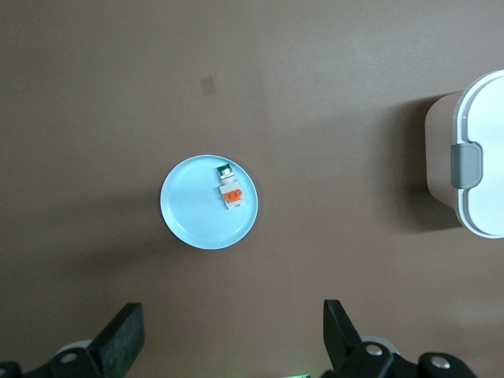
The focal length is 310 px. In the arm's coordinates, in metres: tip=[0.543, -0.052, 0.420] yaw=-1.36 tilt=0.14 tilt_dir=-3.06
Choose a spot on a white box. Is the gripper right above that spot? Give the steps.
White box: pixel (472, 157)
Going straight down, the gripper lands at: (253, 174)
Error right in the picture ~ 0.307 m
Error up in the picture ~ 0.043 m
Picture right, in the arm's axes = (cos(yaw), sin(yaw)) = (cos(-1.36), sin(-1.36)) = (0.209, -0.978)
Picture up, in the arm's axes = (-sin(yaw), cos(yaw)) = (0.978, 0.209)
Move = error right * picture right + error up * picture up = 0.307 * (0.209, -0.978) + 0.043 * (0.978, 0.209) = (0.106, -0.291) m
New position = tip + move = (0.543, -0.052) + (0.106, -0.291) = (0.649, -0.343) m
Distance to move = sqrt(0.106**2 + (-0.291)**2) = 0.310 m
Lined up (within 0.02 m)? 0.310 >= 0.02, so no
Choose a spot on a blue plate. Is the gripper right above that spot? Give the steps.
Blue plate: pixel (193, 208)
Going straight down, the gripper lands at: (253, 174)
Error right in the picture ~ -0.117 m
Error up in the picture ~ -0.063 m
Picture right, in the arm's axes = (cos(yaw), sin(yaw)) = (cos(-1.36), sin(-1.36)) = (0.209, -0.978)
Picture up, in the arm's axes = (-sin(yaw), cos(yaw)) = (0.978, 0.209)
Move = error right * picture right + error up * picture up = -0.117 * (0.209, -0.978) + (-0.063) * (0.978, 0.209) = (-0.086, 0.101) m
New position = tip + move = (0.543, -0.052) + (-0.086, 0.101) = (0.457, 0.049) m
Distance to move = sqrt((-0.086)**2 + 0.101**2) = 0.133 m
Lined up (within 0.02 m)? 0.133 >= 0.02, so no
